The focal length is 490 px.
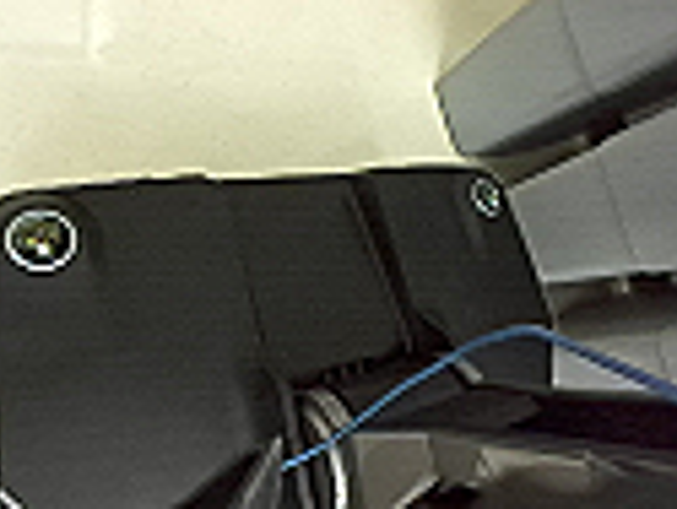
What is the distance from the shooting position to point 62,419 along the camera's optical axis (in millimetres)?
410

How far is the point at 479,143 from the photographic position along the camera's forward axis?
101.6 cm

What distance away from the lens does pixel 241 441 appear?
44.5cm

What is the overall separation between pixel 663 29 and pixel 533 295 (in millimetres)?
450

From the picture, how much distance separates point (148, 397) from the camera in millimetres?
437

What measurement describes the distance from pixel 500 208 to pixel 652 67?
0.349 meters

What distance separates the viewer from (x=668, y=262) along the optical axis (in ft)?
2.343

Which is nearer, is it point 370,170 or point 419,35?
point 370,170

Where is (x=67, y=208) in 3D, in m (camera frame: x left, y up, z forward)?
(0.242, 0.041, 0.447)

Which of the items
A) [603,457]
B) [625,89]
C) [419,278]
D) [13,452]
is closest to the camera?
[603,457]

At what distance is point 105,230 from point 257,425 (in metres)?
0.228

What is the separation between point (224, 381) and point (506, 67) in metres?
0.774

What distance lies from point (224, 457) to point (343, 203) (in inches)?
13.11

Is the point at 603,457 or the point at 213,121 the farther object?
the point at 213,121

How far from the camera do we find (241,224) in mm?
553

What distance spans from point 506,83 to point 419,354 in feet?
1.985

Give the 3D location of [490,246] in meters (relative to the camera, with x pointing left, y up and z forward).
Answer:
(-0.208, 0.011, 0.669)

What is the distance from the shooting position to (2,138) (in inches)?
27.14

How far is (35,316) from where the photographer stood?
41.9 cm

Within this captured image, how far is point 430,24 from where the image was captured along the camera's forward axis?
1130 millimetres

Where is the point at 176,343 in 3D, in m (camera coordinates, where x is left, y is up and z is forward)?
(0.149, -0.082, 0.456)

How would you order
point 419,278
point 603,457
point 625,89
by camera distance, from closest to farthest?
point 603,457 < point 419,278 < point 625,89

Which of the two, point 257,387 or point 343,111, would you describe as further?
point 343,111
